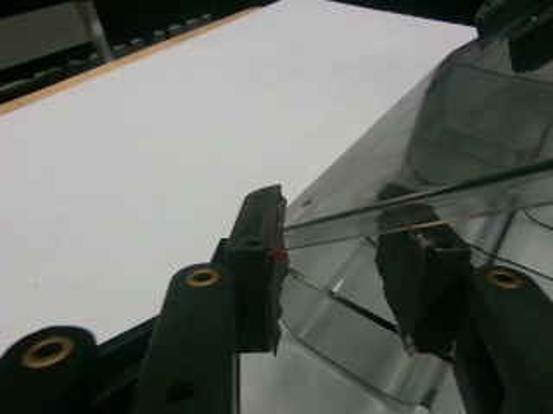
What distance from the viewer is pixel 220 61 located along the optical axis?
35.9 cm

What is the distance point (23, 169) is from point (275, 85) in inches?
7.52

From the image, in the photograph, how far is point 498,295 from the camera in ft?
0.210

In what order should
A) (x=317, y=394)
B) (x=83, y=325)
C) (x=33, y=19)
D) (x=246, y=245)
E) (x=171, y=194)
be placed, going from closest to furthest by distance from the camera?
(x=246, y=245) < (x=317, y=394) < (x=83, y=325) < (x=171, y=194) < (x=33, y=19)

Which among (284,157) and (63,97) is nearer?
(284,157)

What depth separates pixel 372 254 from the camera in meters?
0.172

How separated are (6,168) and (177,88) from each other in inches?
5.41

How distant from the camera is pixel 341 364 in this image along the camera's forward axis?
0.445 feet

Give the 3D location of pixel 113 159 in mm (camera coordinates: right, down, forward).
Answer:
(-106, -31, 248)

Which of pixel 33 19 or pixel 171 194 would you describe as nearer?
pixel 171 194

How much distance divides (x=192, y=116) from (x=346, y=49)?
0.579 feet

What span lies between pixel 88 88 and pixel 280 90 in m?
0.168

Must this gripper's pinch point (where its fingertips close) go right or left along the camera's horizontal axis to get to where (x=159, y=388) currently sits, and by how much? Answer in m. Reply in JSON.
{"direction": "left", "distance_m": 0.032}

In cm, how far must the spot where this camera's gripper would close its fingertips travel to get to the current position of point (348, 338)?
3.8

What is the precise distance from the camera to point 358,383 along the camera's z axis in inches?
5.20

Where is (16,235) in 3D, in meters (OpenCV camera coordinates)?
(-0.136, 0.015, 0.203)

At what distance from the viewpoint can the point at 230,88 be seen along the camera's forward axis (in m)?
0.314

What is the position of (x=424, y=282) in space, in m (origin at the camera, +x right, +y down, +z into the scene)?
(0.029, 0.015, 0.073)

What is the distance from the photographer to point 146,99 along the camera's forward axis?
30.9cm

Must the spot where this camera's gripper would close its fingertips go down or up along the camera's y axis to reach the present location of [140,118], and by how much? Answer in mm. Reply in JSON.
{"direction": "up", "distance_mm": 74}

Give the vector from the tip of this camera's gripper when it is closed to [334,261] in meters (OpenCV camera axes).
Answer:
(0.010, 0.019, 0.060)

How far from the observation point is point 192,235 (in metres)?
0.193

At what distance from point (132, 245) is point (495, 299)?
169mm

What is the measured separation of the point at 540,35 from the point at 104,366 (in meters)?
0.215

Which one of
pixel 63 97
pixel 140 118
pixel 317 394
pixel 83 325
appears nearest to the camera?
pixel 317 394

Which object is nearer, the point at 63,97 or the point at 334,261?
the point at 334,261

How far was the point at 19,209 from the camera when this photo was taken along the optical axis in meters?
0.218
